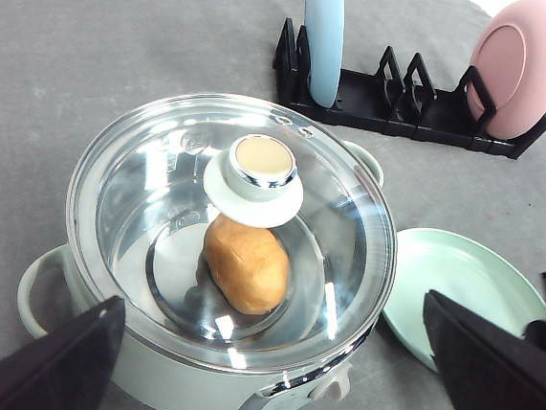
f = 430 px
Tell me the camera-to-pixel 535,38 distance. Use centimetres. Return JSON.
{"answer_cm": 56.5}

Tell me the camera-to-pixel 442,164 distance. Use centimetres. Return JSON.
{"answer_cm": 65.1}

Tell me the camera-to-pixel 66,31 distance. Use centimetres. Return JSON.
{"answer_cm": 61.4}

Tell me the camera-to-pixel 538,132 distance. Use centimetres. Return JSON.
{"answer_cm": 66.6}

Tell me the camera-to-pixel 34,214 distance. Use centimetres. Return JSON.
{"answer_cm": 43.8}

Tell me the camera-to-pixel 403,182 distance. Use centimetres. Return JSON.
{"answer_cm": 60.5}

